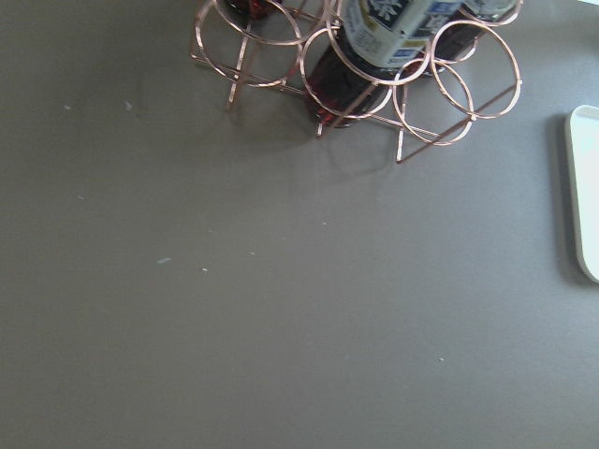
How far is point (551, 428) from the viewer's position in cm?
43.7

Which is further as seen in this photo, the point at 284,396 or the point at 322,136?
the point at 322,136

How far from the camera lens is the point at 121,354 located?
0.333 meters

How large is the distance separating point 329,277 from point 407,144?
166 mm

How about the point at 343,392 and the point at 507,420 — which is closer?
the point at 343,392

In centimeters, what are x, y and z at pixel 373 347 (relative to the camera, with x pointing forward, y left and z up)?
(39.6, -6.7, -11.0)

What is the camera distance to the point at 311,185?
16.15 inches

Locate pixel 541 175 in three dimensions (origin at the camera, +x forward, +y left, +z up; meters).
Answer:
(0.500, -0.277, 0.059)

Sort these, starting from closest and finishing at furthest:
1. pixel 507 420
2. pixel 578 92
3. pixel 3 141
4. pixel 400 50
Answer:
pixel 400 50 < pixel 3 141 < pixel 507 420 < pixel 578 92

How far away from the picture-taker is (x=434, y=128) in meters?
0.465

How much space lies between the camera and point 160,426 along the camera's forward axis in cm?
33.2

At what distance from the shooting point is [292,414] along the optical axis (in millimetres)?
363

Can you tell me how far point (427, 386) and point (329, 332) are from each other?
10.8cm

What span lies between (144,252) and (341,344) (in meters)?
0.187

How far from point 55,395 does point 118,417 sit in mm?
47

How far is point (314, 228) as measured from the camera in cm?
40.2

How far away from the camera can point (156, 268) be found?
354 millimetres

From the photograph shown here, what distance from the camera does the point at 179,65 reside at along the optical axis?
1.295 feet

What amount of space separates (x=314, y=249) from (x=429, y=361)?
153 millimetres

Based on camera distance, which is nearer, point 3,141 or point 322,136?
point 3,141

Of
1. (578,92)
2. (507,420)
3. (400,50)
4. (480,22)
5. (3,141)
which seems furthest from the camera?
(578,92)

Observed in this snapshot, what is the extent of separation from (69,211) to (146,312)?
0.328 feet

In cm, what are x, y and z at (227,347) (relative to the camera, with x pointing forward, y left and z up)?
(35.8, 5.9, -9.9)
